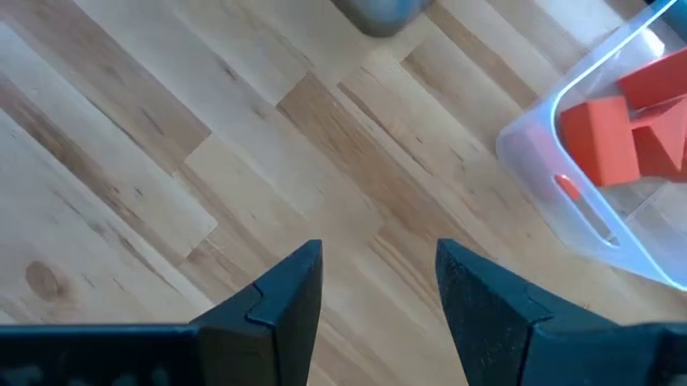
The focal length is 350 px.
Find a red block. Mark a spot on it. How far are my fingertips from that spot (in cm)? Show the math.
Where the fingertips would meet: at (383, 253), depth: about 10.9 cm
Red block: at (655, 85), depth: about 25.3 cm
Ahead = object depth - fingertip depth = 25.3 - 10.9 = 14.4 cm
Right of the fingertips: about 21.3 cm
Down from the fingertips: about -9.8 cm
Straight-line distance = sqrt(ahead^2 + right^2 + down^2) = sqrt(14.4^2 + 21.3^2 + (-9.8)^2) = 27.5 cm
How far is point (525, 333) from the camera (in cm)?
6.2
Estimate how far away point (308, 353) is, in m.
0.086
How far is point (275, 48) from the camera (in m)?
0.263
